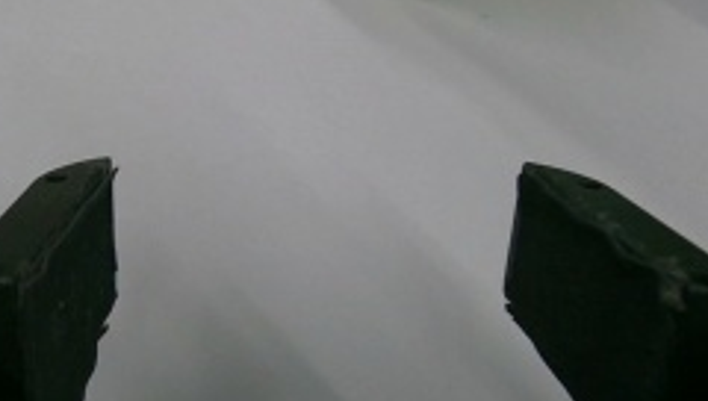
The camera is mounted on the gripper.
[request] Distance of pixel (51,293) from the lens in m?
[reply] 0.068 m from the camera.
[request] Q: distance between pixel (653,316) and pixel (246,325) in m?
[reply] It's about 0.081 m.
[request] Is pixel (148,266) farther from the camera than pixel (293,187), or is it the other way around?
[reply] It would be pixel (293,187).
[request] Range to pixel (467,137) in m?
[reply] Somewhere near 0.191 m.
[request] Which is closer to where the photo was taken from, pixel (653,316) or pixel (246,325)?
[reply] Pixel (653,316) is closer.
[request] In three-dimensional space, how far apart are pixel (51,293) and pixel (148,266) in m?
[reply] It's about 0.070 m.
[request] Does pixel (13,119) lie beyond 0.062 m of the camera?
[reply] Yep.
